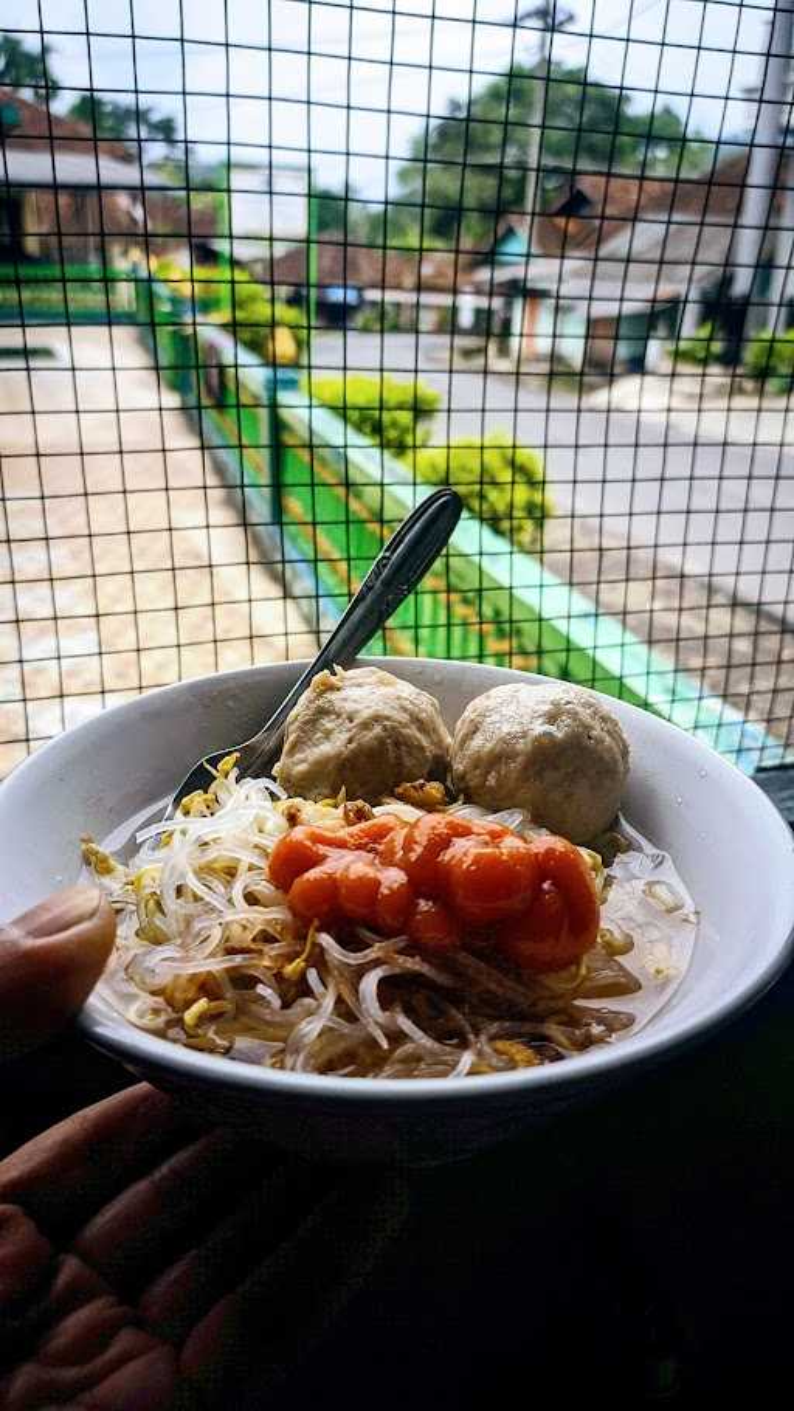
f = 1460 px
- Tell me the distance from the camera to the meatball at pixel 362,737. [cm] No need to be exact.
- I'd estimate 40 cm.
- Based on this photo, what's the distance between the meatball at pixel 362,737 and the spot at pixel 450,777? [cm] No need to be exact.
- Estimated: 3 cm.
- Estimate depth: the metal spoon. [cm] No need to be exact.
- I'd say 44 cm.
